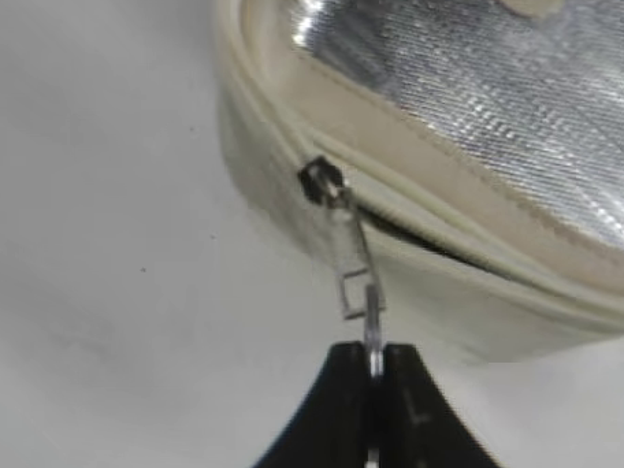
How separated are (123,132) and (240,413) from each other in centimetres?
12.9

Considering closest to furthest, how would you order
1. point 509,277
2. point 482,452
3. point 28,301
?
point 482,452 < point 509,277 < point 28,301

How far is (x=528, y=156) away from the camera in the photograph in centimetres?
15.1

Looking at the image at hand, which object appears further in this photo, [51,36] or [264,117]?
[51,36]

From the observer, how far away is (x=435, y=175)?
0.146 m

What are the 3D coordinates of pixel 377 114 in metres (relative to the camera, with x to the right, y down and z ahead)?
(0.015, -0.027, 0.149)

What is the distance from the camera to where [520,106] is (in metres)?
0.155

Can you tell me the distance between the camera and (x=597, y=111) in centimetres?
15.6

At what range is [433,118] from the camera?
151mm

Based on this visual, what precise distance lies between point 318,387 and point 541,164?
8.1cm

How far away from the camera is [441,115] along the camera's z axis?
0.498 ft

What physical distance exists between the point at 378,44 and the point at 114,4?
198 mm

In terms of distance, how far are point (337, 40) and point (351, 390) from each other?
8.7 centimetres

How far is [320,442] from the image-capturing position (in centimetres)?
8.6

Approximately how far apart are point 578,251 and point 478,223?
0.075 ft

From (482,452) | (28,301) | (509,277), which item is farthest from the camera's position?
(28,301)

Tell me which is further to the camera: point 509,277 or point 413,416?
point 509,277

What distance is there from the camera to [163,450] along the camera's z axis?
26.3cm

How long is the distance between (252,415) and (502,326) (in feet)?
0.443

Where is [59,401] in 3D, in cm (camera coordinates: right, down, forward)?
(-9.5, 6.3, 26.7)

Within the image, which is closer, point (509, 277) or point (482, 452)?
point (482, 452)

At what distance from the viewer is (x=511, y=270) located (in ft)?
0.467

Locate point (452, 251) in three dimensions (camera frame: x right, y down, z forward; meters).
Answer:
(0.030, 0.004, 0.144)
